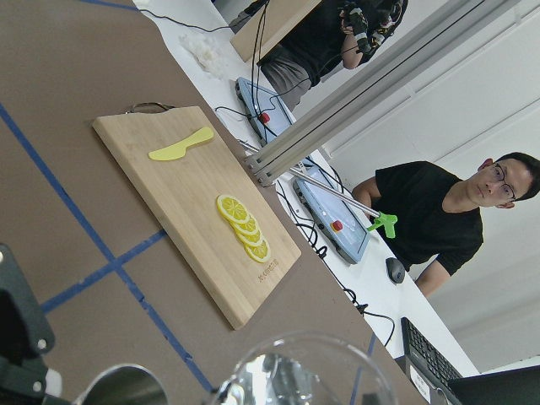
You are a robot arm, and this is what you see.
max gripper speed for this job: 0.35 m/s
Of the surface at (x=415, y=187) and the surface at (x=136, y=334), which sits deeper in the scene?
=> My answer is the surface at (x=415, y=187).
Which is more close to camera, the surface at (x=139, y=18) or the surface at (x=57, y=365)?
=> The surface at (x=57, y=365) is closer.
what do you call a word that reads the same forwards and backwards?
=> a palindrome
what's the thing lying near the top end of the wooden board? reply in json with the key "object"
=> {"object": "yellow knife"}
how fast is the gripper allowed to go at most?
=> the gripper can go up to 0.35 m/s.
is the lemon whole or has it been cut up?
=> it's been cut into slices, which are overlapping in a row.
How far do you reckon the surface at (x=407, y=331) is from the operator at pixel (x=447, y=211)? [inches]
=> They're about 26.1 inches apart.
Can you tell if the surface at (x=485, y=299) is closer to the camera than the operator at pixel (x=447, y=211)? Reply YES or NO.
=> NO
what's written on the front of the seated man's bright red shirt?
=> his shirt isn't red, it's black, and i can't see any writing on it.
